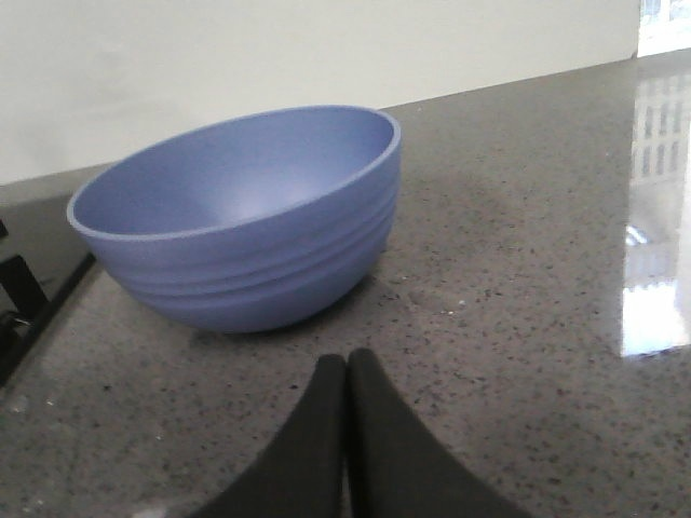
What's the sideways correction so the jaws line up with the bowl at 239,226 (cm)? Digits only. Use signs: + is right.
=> -3.8
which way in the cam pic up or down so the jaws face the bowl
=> up
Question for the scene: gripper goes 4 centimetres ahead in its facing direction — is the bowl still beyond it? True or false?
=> True
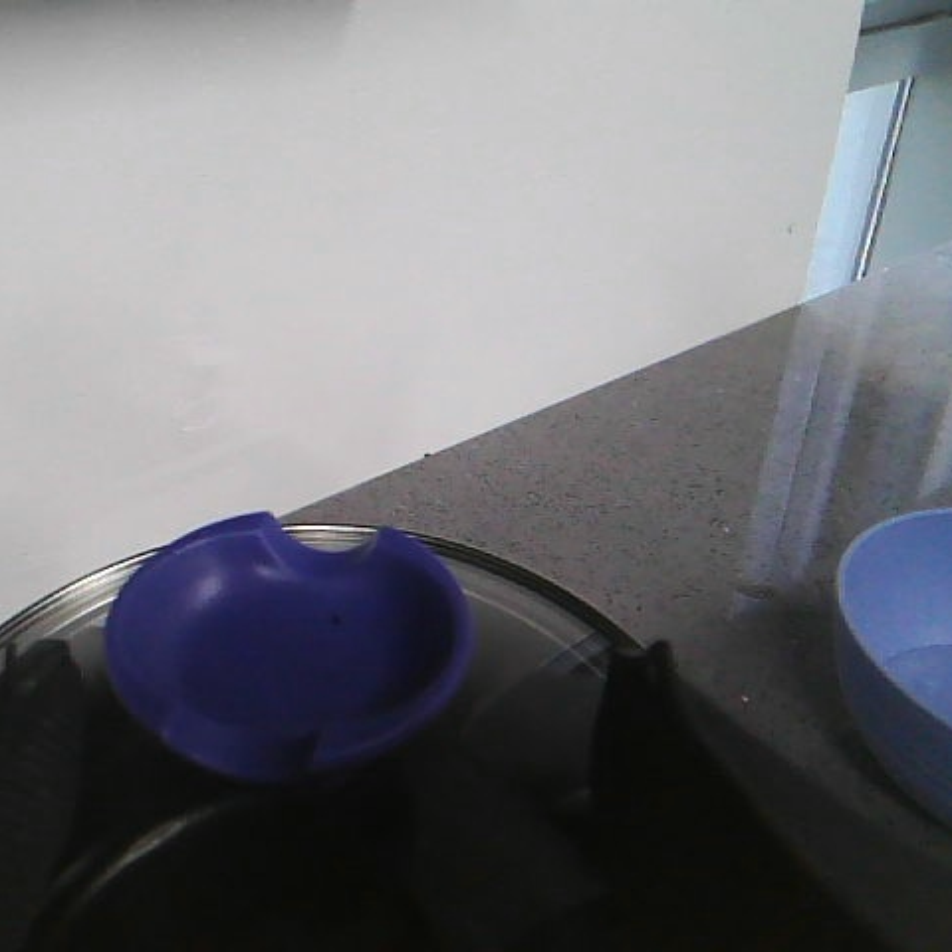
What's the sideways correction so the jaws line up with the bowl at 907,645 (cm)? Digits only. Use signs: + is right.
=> +21.5
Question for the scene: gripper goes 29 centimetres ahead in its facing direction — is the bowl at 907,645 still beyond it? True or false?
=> False
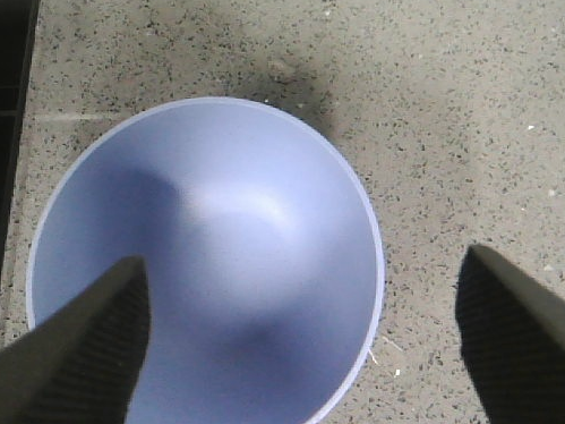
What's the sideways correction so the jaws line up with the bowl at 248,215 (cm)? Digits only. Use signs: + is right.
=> -3.0
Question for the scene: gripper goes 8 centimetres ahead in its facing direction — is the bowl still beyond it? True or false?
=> True
